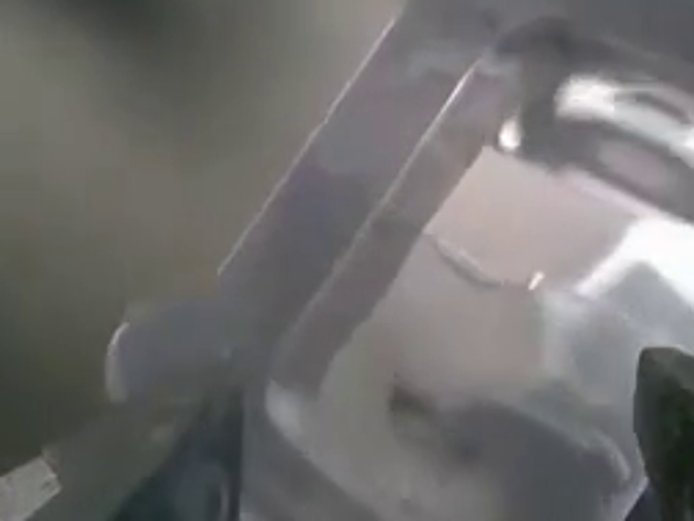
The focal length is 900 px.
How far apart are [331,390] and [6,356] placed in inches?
5.73

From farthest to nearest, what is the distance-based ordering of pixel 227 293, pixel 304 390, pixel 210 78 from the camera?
pixel 210 78
pixel 304 390
pixel 227 293

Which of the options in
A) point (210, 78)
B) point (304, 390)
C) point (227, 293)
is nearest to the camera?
point (227, 293)

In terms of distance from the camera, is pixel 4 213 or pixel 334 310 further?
pixel 4 213

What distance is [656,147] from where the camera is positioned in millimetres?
291

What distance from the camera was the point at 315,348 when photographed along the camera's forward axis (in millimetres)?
321

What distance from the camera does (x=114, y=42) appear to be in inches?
15.40

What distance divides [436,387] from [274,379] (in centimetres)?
5.9

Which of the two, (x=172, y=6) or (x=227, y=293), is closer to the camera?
(x=227, y=293)

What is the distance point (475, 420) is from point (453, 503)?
0.089 ft

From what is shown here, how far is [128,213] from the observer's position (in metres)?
0.366

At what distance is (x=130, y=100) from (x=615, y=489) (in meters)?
0.247

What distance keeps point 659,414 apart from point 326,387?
22.3cm

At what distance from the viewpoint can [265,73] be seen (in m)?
0.357

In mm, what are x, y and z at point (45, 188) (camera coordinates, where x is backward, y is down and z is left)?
(-386, -31, 130)

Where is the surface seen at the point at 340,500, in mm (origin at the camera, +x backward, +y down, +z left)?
(-299, 79, 2)

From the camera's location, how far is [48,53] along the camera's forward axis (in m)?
0.404

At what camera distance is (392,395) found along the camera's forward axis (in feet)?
1.001

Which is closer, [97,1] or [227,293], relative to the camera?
[227,293]

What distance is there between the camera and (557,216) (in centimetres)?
29.8

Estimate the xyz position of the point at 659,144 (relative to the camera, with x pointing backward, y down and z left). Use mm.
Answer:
(-290, -38, -103)

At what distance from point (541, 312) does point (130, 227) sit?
0.170 meters

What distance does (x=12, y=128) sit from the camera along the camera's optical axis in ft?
1.319
